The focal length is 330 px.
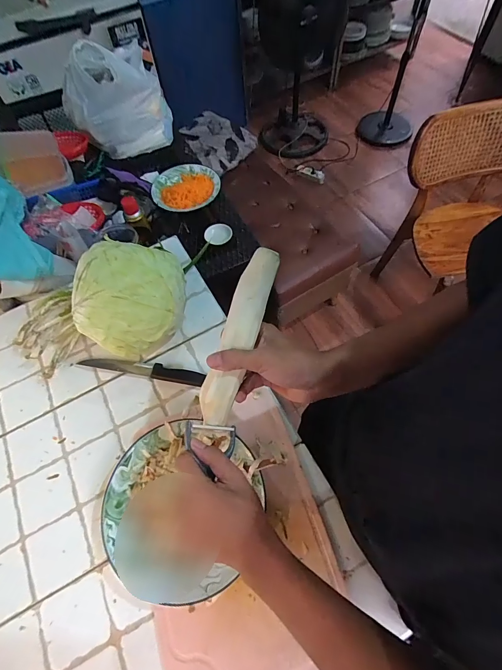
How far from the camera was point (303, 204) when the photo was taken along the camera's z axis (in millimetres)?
1485

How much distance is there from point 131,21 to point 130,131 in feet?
2.900

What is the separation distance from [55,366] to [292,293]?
92.0 cm

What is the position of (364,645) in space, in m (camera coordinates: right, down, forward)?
(0.096, 0.263, 0.279)

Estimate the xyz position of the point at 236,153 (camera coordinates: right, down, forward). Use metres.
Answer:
(-0.068, -0.836, 1.519)

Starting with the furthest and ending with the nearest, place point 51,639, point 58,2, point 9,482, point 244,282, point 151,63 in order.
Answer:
1. point 151,63
2. point 58,2
3. point 9,482
4. point 51,639
5. point 244,282

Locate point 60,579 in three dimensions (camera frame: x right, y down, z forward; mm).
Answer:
(-256, 328, 442)

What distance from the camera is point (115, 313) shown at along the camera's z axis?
0.496 metres

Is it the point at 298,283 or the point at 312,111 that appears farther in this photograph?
the point at 312,111

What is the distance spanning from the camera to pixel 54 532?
0.469m

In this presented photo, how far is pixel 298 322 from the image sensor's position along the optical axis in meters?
1.652

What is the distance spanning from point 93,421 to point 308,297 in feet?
3.322

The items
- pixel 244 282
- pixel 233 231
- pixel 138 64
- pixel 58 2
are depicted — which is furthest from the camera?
pixel 58 2

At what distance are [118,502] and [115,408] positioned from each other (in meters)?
0.151

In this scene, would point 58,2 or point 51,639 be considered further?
point 58,2

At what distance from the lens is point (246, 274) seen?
1.190 feet

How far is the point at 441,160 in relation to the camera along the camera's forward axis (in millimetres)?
1183

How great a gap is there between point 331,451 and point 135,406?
1.048 ft

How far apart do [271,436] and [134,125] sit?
106.8cm

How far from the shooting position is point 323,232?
143.1 centimetres

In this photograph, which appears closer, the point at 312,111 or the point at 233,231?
the point at 233,231

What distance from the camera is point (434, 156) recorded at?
3.834ft

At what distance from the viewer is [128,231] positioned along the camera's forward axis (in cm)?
78.0
